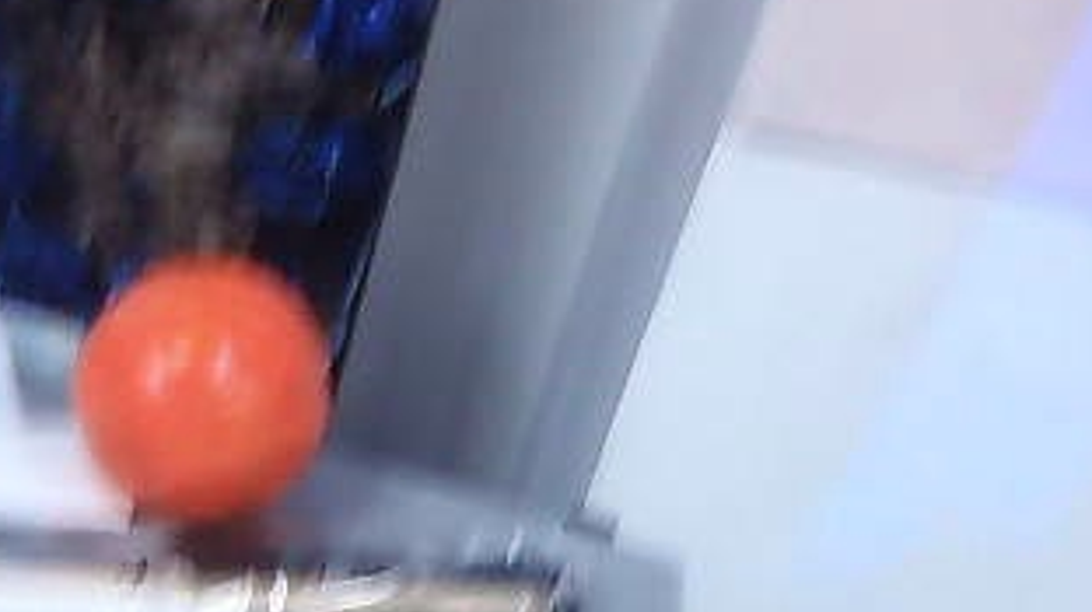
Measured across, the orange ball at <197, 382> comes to 7 cm.
